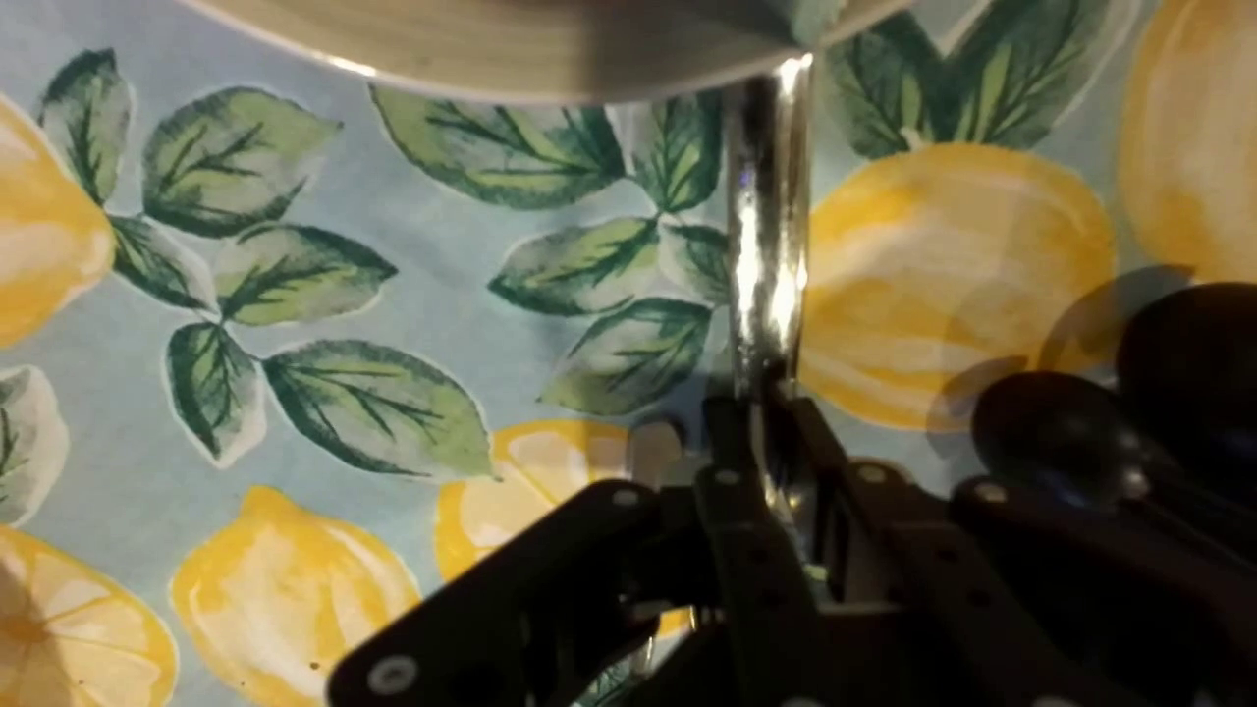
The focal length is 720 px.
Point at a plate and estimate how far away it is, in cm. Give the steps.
Location: (517, 52)
Opposite edges: (295, 52), (800, 52)
Span in pixels = 800 − 295 = 505 px
Actual span ≈ 7.6 cm
Distance = focal length × actual span / span in pixels = 720 × 7.6 / 505 = 10.8 cm
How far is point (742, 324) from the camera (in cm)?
16.0
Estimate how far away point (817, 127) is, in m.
0.146
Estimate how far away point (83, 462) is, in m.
0.167
